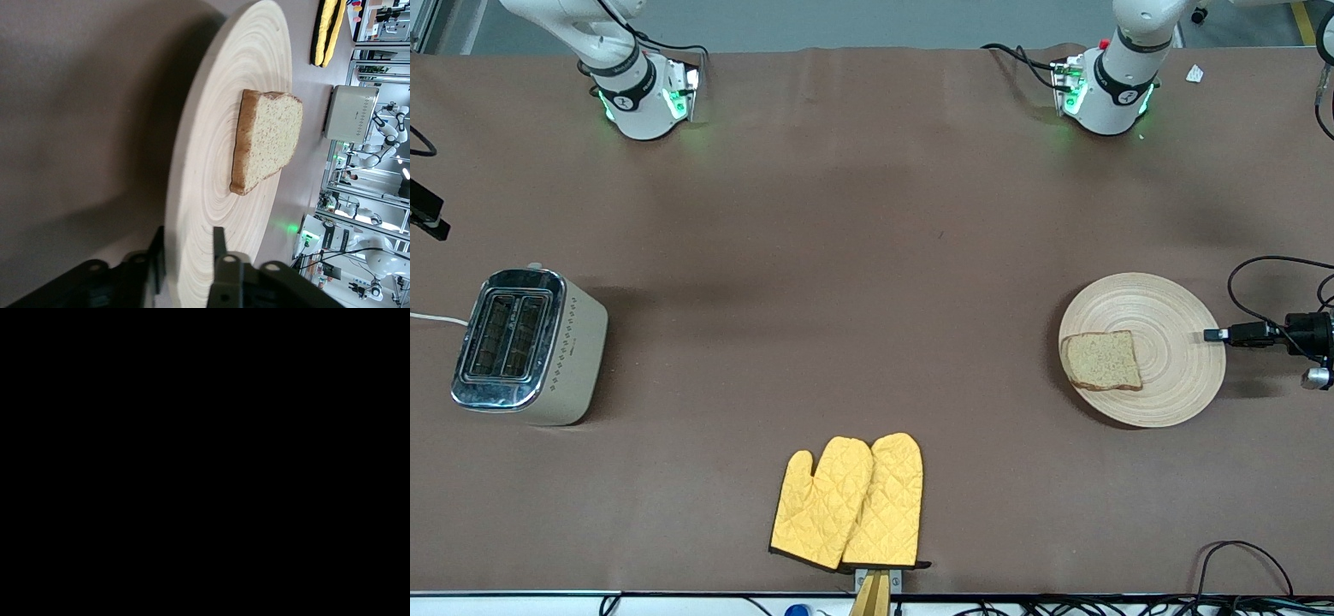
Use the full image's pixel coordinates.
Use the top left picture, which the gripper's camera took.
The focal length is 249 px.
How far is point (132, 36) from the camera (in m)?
0.153
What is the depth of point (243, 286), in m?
0.106
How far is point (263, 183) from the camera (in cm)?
35.0
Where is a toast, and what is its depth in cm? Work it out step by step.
Position in the image: (269, 144)
Edge pixels: (260, 182), (274, 92)
Size in the image = sqrt((274 - 260)**2 + (182 - 92)**2) = 91 px
Real size ~ 10.4 cm
Depth = focal length * real size / size in the image = 249 * 10.4 / 91 = 28.5 cm
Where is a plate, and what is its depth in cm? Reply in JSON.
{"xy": [218, 96], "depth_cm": 19.9}
